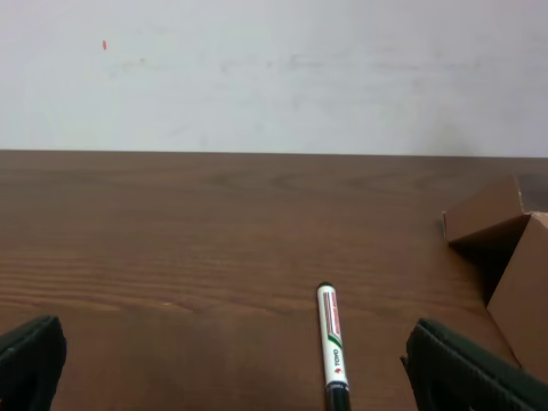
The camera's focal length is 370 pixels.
Euclidean distance to the box at (x=542, y=300) from fingertips ... 26.8 cm
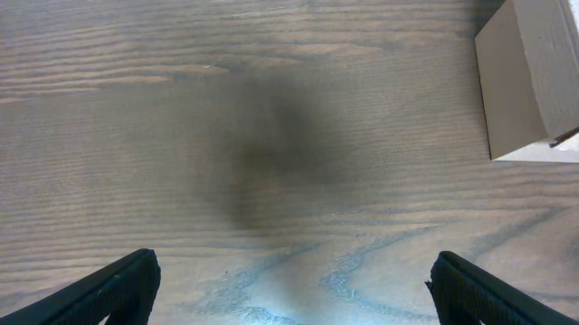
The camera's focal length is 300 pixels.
Euclidean distance to the box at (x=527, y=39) from fingertips ... 26.1 cm
